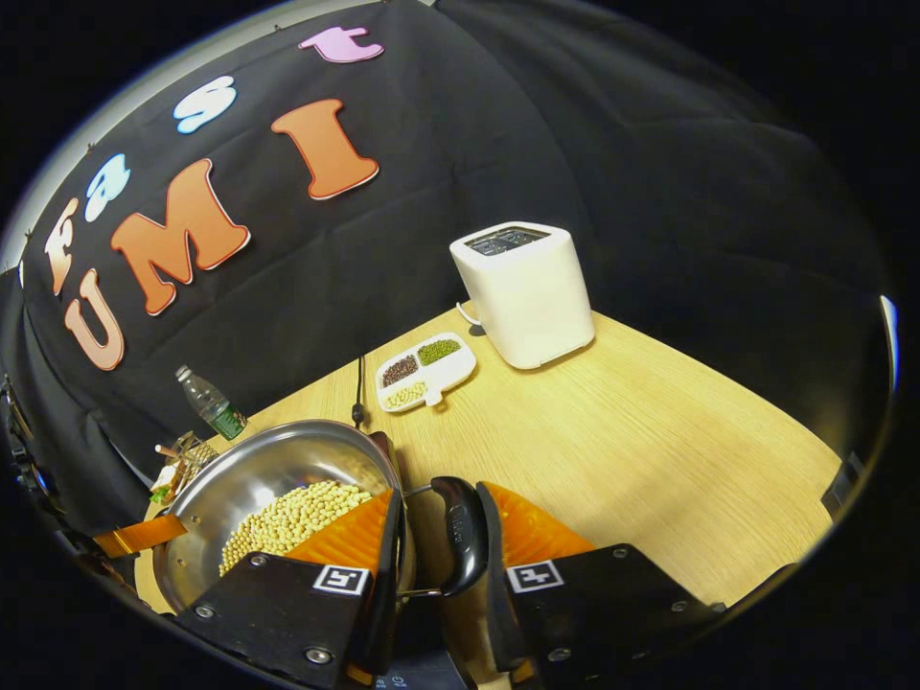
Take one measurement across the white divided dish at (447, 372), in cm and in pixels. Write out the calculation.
Actual size ≈ 15.4 cm
Edge pixels: (378, 398), (471, 351)
Size in the image = √((471 − 378)² + (398 − 351)²) = 104 px
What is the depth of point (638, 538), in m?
0.134
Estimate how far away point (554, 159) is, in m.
0.573
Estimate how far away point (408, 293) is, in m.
0.674
